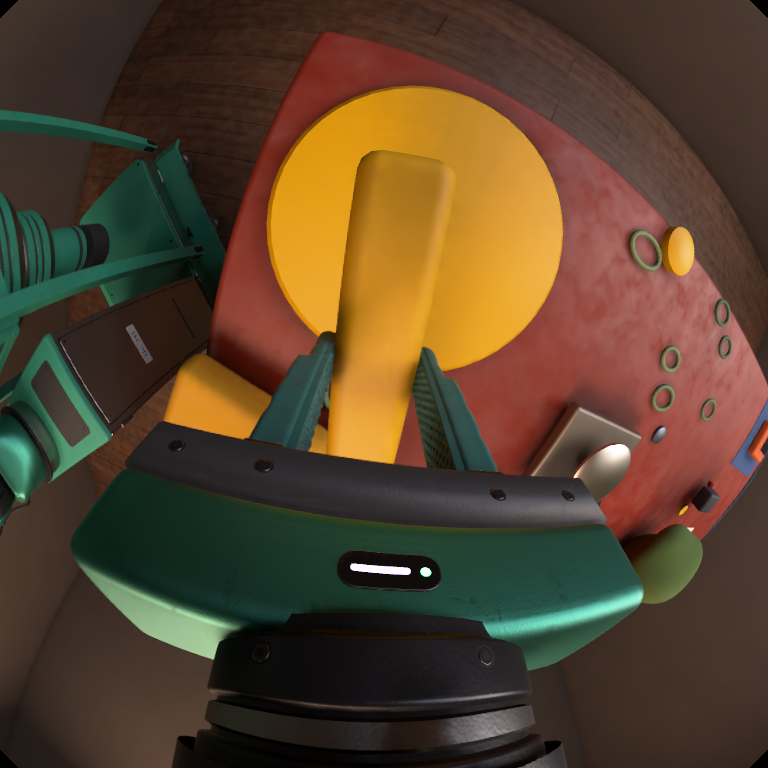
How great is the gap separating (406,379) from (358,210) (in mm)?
96

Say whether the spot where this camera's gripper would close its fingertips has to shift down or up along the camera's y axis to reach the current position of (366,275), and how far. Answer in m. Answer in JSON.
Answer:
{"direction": "up", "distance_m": 0.035}

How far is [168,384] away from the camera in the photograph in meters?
1.172

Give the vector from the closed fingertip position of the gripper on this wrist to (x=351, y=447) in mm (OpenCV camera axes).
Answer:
(-16, 60, 1)

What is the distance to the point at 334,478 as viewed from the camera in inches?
2.81

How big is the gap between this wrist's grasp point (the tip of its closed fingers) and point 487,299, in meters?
0.164

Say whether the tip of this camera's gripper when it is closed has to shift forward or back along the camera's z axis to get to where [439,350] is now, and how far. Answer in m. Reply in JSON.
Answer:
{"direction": "forward", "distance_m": 0.123}

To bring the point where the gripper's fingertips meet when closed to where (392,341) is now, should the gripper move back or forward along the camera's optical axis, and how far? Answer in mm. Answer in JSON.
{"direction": "back", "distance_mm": 38}

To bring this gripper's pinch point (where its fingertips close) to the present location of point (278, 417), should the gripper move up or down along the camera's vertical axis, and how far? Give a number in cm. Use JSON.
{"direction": "down", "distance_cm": 3.0}

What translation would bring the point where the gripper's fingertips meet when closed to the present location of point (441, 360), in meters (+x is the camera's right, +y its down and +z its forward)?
(0.067, -0.007, 0.128)

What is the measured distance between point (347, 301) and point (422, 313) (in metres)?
0.039

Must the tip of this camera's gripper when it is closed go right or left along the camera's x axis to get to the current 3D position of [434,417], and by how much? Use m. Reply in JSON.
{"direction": "right", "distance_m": 0.028}

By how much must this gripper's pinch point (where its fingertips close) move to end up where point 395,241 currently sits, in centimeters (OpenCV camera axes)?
(1.1, -5.0, -6.5)

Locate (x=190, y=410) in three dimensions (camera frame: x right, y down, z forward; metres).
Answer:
(-0.219, 0.030, 0.315)

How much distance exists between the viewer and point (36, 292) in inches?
9.60

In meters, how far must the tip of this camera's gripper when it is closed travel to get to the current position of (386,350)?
0.036

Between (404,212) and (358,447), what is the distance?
0.145 metres

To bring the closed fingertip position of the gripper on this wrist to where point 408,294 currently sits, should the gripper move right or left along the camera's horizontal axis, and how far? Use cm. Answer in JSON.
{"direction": "right", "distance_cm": 1.8}

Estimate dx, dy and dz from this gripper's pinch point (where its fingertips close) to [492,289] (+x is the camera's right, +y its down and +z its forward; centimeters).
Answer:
(11.6, -7.8, 9.5)

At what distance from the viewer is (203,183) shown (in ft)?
2.756
